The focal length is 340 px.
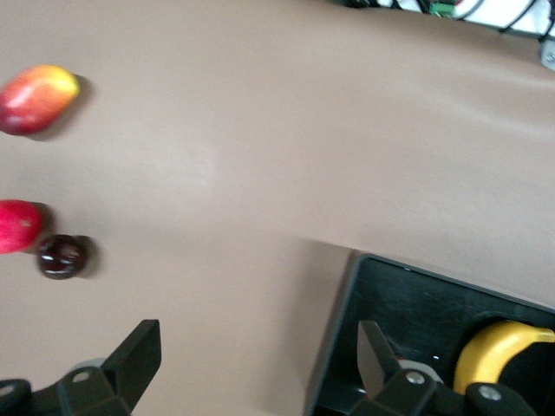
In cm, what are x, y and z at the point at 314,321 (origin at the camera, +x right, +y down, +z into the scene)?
(4.6, 15.0, 45.9)

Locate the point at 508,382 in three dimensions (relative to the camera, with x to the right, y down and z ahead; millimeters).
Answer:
(303, 227, 443)

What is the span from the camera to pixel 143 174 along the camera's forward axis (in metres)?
0.469

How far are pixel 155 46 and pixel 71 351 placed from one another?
0.455m

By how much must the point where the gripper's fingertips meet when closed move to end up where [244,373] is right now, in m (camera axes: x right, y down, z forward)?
(-0.040, 0.164, 0.305)

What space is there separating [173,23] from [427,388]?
513 millimetres

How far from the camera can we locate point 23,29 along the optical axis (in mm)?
474

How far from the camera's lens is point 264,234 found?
1.508 ft

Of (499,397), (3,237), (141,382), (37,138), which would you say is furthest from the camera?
(37,138)

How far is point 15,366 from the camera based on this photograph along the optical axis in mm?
495

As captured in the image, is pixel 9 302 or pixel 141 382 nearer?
pixel 141 382

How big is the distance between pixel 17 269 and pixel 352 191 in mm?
496

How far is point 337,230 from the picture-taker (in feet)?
1.483

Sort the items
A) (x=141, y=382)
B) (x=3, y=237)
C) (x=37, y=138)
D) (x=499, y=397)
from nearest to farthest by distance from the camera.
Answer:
(x=499, y=397)
(x=141, y=382)
(x=3, y=237)
(x=37, y=138)

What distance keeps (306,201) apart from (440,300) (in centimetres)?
22.1

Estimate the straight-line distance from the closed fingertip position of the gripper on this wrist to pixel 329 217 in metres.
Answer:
0.303

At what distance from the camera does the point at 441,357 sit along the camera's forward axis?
44.6 cm

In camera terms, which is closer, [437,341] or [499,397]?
[499,397]

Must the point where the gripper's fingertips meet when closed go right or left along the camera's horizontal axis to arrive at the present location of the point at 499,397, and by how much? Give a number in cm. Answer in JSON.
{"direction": "right", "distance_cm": 7.2}

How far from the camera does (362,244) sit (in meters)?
0.450

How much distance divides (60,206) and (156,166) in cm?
15.5

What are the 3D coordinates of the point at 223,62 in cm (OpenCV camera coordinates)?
(-7.8, -20.3, 45.5)

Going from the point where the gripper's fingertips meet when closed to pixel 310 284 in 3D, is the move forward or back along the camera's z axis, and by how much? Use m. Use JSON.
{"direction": "forward", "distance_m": 0.293}

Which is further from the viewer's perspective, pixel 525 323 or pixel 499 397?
pixel 525 323

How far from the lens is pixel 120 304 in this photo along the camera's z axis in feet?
1.572

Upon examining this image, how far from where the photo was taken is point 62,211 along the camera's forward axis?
18.91 inches

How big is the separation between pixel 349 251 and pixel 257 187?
0.493 ft
